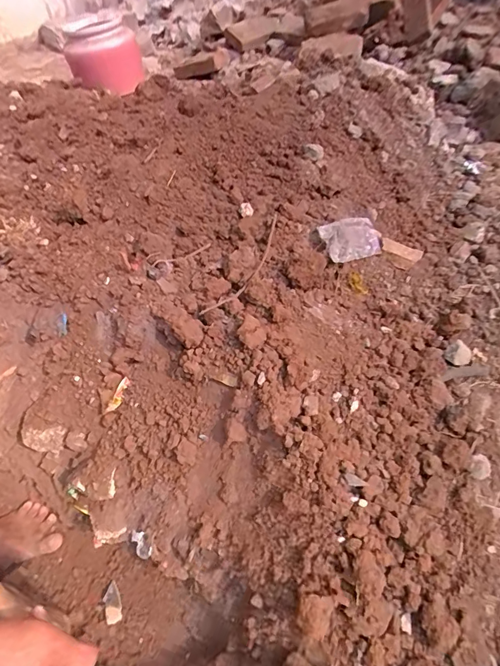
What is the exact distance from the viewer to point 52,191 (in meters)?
0.83

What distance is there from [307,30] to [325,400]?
1434mm

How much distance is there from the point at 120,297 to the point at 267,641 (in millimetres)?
523

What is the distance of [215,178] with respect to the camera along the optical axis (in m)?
0.79

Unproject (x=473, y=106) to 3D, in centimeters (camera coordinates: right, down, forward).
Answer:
(65.8, -66.9, 122.3)

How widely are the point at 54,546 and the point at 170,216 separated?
637 millimetres

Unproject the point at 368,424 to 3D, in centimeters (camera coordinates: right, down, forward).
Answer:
(17.4, 13.4, 60.6)

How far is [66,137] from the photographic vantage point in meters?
0.93

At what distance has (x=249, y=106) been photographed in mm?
882

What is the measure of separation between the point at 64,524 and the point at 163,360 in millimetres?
401

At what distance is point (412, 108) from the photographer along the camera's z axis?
1176 mm

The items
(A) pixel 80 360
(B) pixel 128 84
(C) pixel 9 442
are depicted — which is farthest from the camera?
(B) pixel 128 84

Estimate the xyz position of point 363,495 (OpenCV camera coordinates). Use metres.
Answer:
(0.149, 0.212, 0.544)

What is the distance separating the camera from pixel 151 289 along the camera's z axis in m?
0.66

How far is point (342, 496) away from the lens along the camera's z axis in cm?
52.6

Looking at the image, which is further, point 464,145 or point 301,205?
point 464,145

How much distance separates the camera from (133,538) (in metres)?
0.64

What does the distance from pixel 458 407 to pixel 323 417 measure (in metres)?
0.24

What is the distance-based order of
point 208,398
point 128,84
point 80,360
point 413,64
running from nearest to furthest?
point 208,398 < point 80,360 < point 413,64 < point 128,84

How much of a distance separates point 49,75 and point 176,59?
1.821 feet

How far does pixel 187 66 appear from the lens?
1660 mm

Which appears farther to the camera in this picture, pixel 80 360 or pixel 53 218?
pixel 53 218

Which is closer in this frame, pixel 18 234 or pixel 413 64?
pixel 18 234
